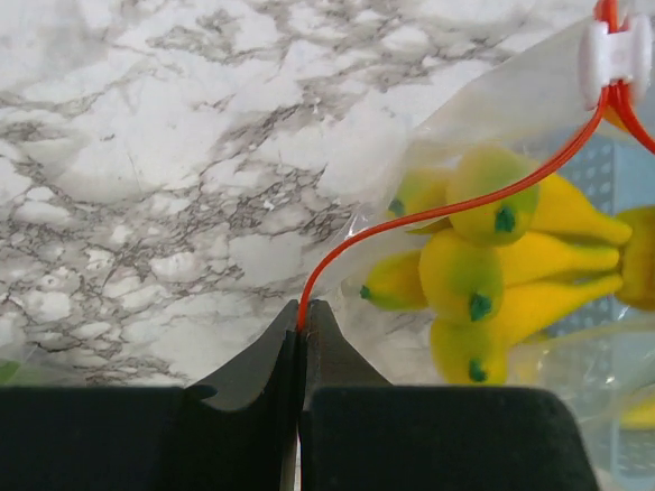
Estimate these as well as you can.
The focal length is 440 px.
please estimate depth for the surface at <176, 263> That's 33.2 cm.
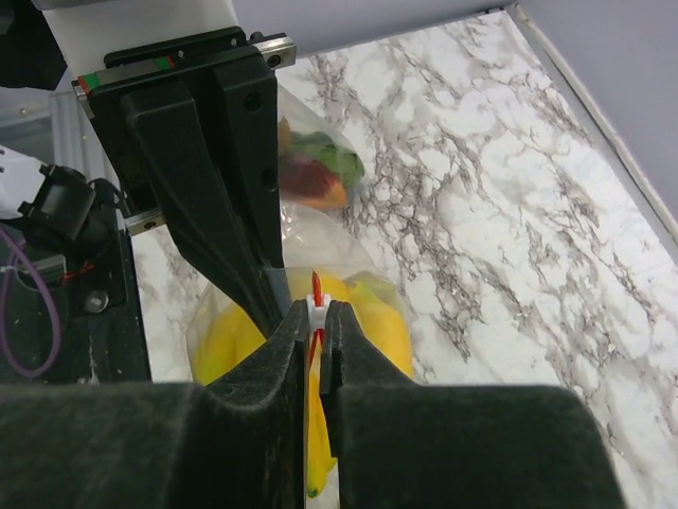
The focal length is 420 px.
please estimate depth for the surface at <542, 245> That's 57.2 cm.
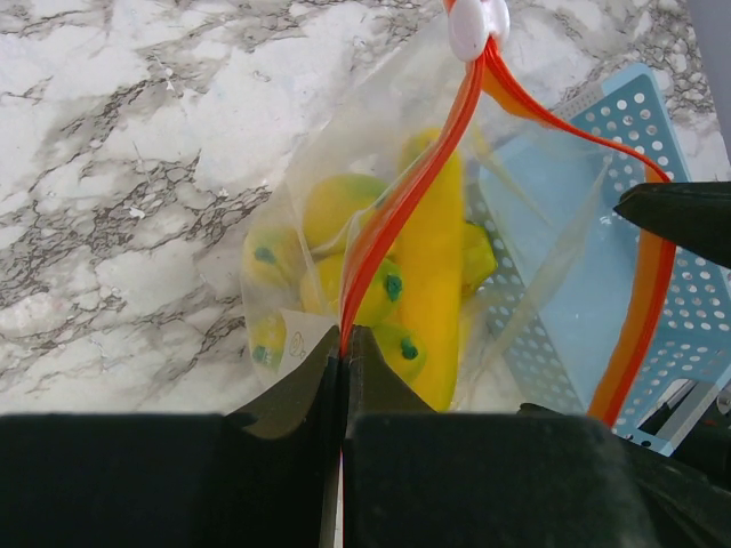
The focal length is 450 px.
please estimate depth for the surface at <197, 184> That's 29.7 cm.
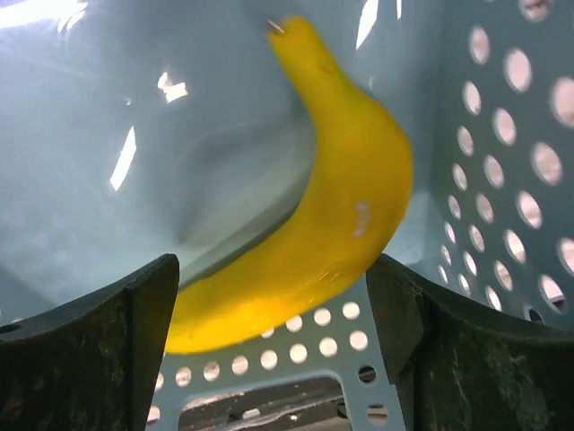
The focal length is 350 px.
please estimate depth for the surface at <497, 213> That's 10.4 cm.
